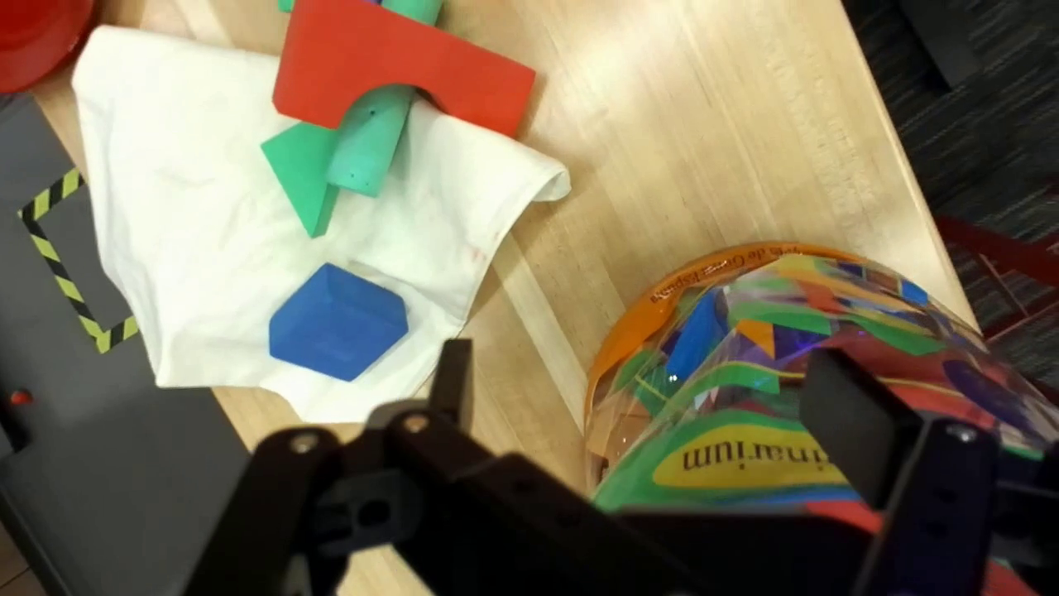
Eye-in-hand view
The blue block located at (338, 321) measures 8 cm across.
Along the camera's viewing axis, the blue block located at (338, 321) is 45 cm out.
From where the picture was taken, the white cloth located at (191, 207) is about 46 cm away.
